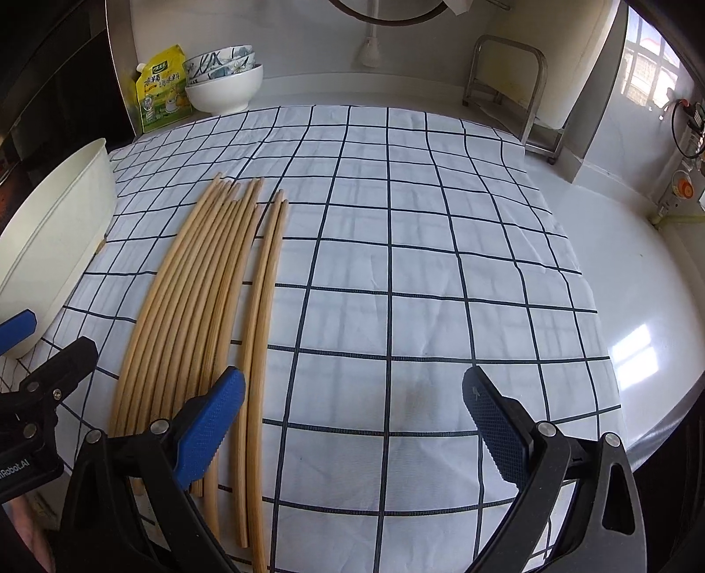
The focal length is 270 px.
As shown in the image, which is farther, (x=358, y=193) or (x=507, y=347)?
(x=358, y=193)

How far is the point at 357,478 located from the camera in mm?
102

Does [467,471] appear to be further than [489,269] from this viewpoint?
No

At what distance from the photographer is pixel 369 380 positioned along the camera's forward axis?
127 millimetres

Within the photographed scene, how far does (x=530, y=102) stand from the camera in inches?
8.71

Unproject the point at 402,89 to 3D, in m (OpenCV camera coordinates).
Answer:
(0.091, -0.393, 0.385)

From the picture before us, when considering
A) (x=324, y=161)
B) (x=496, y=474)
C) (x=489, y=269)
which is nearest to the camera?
(x=496, y=474)

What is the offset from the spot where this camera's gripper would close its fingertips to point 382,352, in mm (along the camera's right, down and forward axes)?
(13, -10, 6)

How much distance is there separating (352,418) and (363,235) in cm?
11.7

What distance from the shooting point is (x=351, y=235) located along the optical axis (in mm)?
179

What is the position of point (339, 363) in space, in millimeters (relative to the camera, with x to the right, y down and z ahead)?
(-7, 31, 132)

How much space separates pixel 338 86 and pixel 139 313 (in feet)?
1.582

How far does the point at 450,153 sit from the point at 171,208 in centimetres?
29.4

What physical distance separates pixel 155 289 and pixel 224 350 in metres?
0.074

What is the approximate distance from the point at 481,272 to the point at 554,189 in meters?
0.219

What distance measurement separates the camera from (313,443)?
11.0 cm

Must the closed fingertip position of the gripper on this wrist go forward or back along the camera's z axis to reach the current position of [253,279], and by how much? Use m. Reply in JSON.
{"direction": "forward", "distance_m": 0.025}

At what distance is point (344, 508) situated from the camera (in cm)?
9.3

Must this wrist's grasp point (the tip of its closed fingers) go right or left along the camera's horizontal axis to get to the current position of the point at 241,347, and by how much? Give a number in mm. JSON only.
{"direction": "left", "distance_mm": 60}

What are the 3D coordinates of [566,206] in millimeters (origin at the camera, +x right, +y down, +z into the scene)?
(247, -110, 229)

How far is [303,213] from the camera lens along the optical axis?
19.0 centimetres

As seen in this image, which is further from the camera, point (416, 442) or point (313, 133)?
point (313, 133)

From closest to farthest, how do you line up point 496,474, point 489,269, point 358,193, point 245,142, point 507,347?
point 496,474 → point 507,347 → point 489,269 → point 358,193 → point 245,142

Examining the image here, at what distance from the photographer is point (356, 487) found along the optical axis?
0.099 meters

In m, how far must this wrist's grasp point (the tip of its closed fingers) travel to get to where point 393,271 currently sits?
0.068

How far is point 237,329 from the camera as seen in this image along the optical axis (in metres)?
0.138

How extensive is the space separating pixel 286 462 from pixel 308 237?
5.38 inches
